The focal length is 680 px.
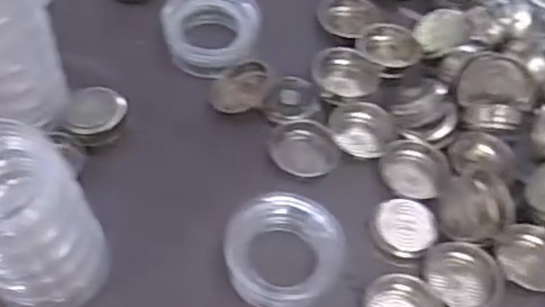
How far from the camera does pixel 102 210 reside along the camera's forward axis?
0.42 meters

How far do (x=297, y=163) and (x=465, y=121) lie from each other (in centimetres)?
12.1

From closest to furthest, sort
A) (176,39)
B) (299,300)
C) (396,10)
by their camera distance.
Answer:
1. (299,300)
2. (176,39)
3. (396,10)

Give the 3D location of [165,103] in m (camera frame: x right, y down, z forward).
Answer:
(-0.077, -0.036, 0.481)

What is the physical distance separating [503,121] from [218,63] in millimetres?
203

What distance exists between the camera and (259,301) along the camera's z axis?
39.8 centimetres

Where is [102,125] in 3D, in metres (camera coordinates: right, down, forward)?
(-0.114, -0.019, 0.449)

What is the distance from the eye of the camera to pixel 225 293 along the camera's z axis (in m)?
0.41

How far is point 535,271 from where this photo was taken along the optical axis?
436 mm

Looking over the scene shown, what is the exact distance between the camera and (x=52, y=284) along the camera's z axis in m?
0.38

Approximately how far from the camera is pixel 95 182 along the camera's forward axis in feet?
1.42

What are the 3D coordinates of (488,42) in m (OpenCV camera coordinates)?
(0.157, -0.080, 0.506)

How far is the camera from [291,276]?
1.321 ft

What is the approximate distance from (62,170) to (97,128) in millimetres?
112

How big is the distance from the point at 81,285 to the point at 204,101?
6.29 inches

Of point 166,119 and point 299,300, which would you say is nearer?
point 299,300

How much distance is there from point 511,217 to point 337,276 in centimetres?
12.1

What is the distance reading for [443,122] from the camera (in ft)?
1.57

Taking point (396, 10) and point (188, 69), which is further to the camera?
point (396, 10)

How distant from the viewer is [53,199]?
1.088 ft

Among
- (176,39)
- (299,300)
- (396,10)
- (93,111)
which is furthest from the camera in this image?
(396,10)

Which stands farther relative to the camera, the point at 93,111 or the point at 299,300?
the point at 93,111

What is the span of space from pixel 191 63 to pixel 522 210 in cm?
25.3
